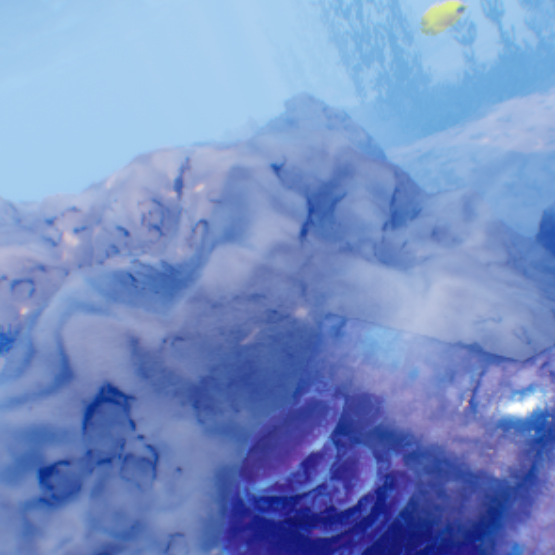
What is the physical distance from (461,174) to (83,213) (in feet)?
28.3

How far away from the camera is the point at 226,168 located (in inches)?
297

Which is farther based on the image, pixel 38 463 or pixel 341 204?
pixel 341 204

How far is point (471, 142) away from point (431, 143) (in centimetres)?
149

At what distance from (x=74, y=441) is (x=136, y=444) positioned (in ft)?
2.22

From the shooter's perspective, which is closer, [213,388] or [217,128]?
[213,388]

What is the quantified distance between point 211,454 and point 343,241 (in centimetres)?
285

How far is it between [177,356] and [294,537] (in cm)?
266

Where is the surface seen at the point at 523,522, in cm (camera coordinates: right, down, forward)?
(181, 179, 402)

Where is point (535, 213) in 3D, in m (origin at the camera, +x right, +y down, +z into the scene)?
(5.54, -1.33, 12.51)

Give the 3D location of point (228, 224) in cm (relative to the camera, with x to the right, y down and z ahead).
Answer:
(-50, -55, 708)

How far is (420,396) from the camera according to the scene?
485cm

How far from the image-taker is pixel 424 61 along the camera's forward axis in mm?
38913

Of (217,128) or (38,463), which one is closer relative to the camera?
(38,463)

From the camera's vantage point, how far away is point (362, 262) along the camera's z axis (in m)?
6.80

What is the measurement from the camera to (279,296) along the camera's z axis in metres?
6.55

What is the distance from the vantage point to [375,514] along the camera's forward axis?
173 inches

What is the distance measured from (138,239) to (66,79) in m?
79.4

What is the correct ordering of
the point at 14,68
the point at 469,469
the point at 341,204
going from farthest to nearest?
the point at 14,68
the point at 341,204
the point at 469,469

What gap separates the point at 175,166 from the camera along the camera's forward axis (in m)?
8.99

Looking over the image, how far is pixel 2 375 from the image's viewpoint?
6.83m

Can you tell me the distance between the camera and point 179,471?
6.13m

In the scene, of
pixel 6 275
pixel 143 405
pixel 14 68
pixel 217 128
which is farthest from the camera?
pixel 217 128
